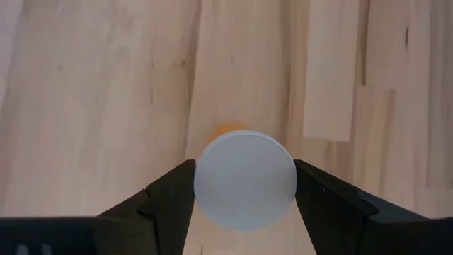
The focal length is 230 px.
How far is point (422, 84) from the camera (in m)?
0.201
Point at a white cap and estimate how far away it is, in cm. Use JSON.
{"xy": [245, 174], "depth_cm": 9.5}
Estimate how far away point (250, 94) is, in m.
0.188
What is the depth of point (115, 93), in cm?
17.9
